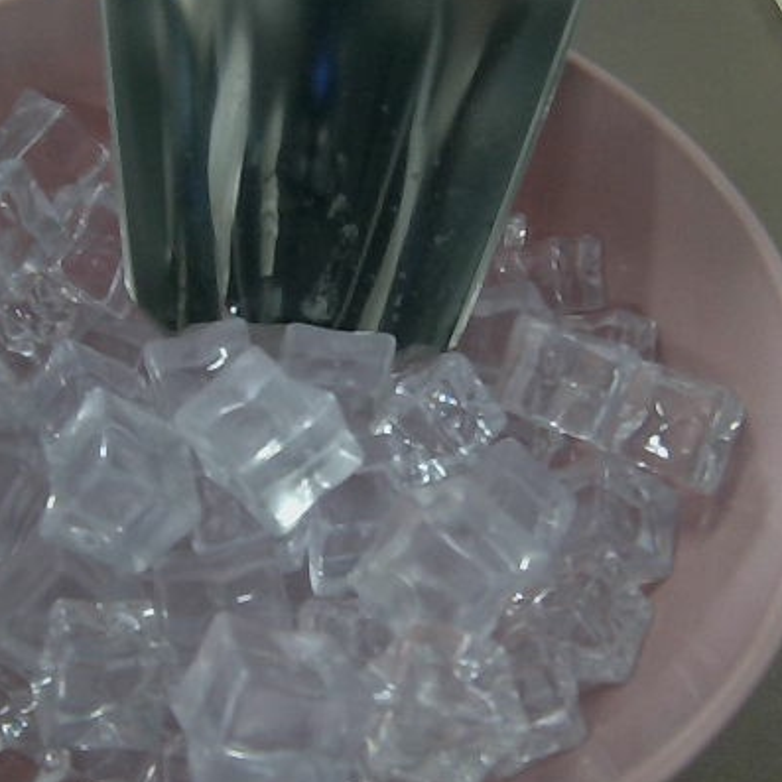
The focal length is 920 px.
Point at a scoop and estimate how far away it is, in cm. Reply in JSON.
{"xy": [367, 194], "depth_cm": 18.7}
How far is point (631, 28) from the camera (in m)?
0.39
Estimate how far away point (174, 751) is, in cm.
15.2
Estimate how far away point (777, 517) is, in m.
0.15
